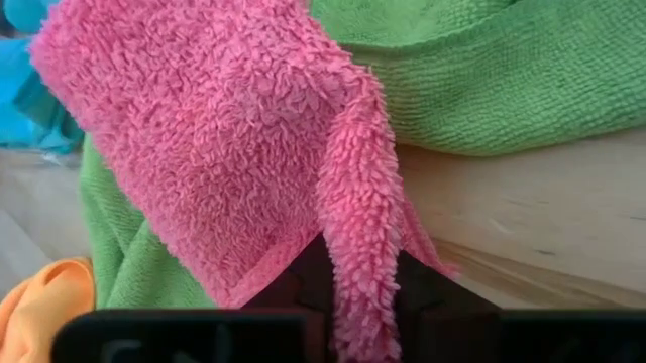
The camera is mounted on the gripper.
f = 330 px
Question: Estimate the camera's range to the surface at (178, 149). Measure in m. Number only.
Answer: 0.110

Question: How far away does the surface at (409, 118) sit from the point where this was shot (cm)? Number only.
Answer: 12.5

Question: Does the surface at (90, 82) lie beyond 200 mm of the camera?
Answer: no

